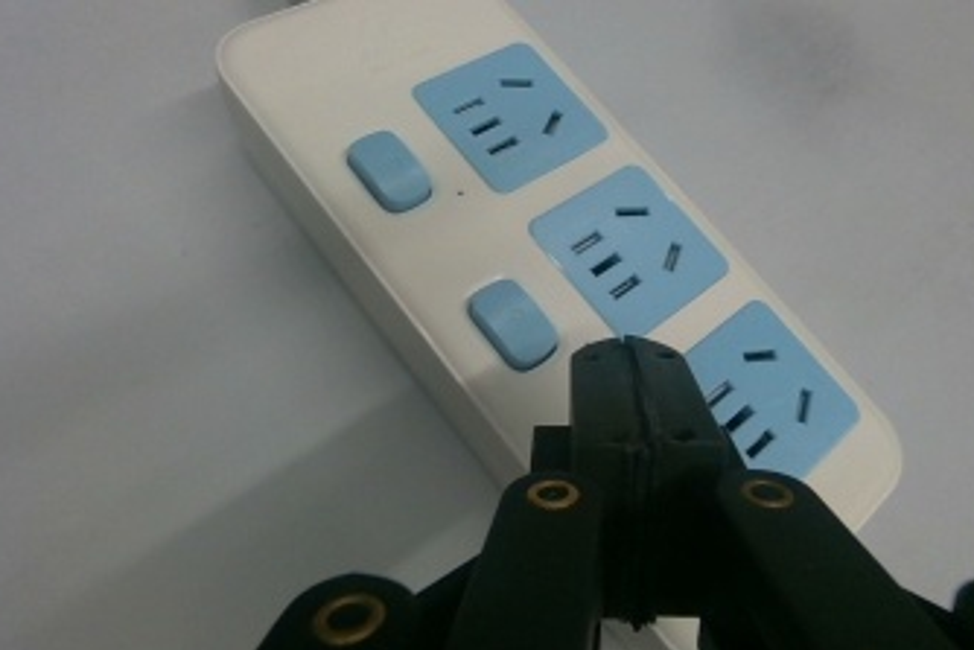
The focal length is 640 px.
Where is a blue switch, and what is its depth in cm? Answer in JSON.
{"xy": [383, 164], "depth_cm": 12.9}
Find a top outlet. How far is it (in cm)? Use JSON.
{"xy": [514, 118], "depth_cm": 14.3}
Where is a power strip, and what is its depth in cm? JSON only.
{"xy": [517, 243], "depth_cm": 13.1}
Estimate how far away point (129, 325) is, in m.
0.14
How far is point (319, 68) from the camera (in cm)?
13.7
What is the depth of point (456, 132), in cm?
13.8
